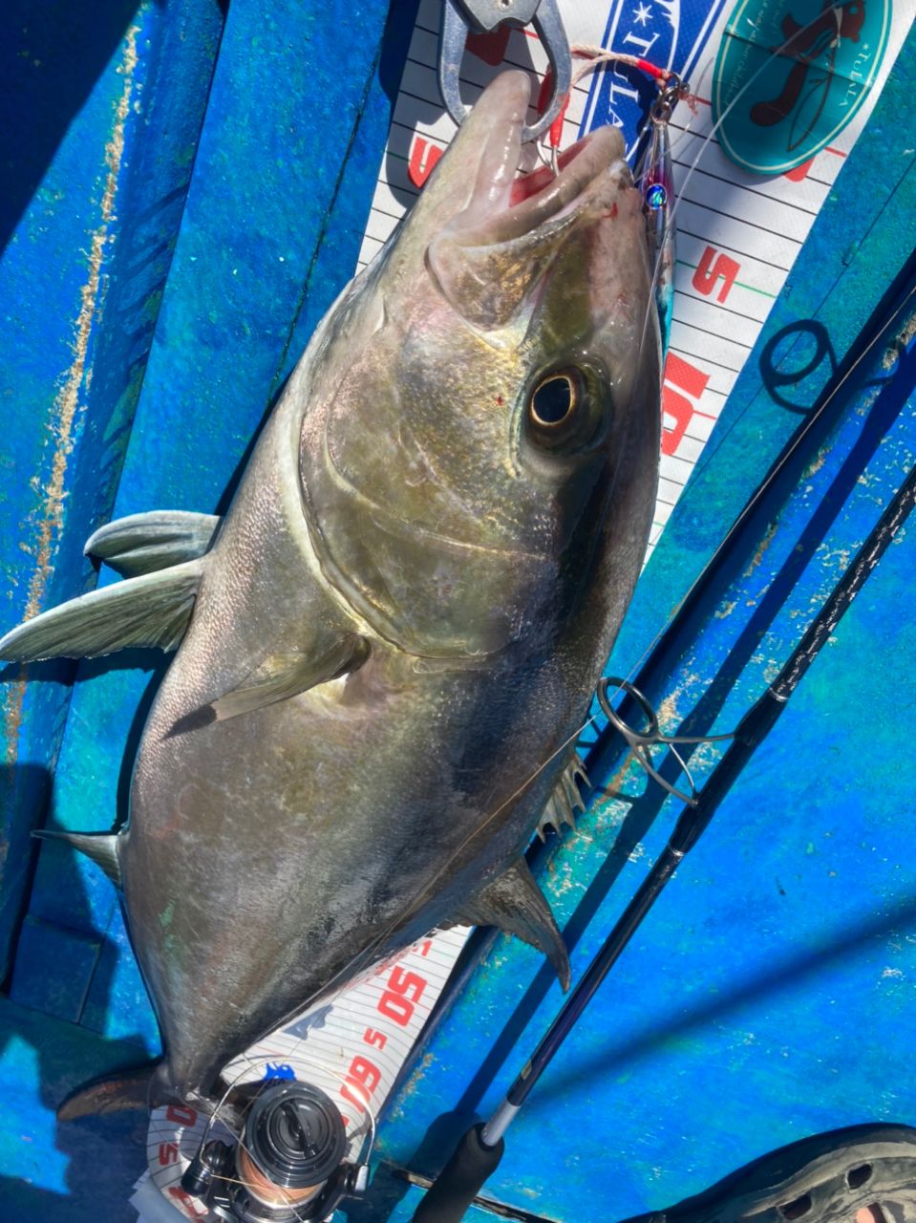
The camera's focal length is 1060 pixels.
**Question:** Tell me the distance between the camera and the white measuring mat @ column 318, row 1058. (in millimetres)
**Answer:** approx. 901 millimetres

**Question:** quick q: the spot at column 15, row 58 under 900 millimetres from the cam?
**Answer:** yes

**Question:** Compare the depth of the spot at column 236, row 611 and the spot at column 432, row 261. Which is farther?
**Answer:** the spot at column 236, row 611

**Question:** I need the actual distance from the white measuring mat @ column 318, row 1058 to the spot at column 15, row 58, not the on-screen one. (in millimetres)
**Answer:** approx. 762 millimetres

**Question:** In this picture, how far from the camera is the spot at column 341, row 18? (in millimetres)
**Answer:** approx. 637 millimetres

